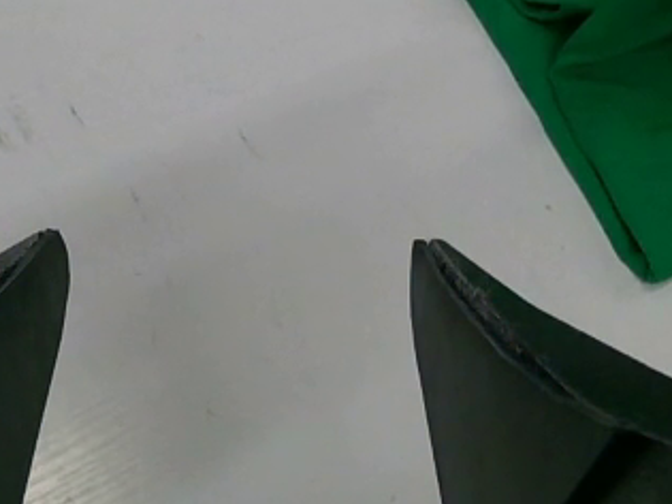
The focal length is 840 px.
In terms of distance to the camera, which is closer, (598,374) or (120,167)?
(598,374)

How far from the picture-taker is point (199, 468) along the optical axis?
362 millimetres

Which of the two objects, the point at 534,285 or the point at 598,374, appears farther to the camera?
the point at 534,285

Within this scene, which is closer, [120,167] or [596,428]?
[596,428]

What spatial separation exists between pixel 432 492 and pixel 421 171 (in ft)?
0.514

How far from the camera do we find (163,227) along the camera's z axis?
395 millimetres

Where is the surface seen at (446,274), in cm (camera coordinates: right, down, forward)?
(1.6, 0.3, 12.6)

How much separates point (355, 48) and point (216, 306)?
0.553 ft

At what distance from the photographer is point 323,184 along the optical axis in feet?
1.389

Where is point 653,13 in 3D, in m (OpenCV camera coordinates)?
(0.167, -0.125, 0.440)

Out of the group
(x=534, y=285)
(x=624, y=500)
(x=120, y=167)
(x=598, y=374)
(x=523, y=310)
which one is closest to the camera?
(x=624, y=500)

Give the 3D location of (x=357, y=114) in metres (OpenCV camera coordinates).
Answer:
(0.011, -0.074, 0.443)

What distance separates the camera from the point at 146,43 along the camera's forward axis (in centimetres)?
42.7

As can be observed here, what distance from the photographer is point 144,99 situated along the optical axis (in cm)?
41.6

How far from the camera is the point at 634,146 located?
46.6cm

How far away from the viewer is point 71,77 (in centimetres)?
41.1

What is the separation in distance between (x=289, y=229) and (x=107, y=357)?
10.5 centimetres

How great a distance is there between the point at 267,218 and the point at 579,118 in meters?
0.186

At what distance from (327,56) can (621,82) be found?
0.169 meters

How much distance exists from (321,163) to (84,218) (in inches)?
4.79

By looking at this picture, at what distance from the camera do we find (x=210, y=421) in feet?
1.211

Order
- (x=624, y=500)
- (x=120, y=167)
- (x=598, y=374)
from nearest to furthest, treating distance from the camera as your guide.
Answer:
(x=624, y=500) → (x=598, y=374) → (x=120, y=167)

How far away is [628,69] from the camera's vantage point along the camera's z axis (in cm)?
48.3
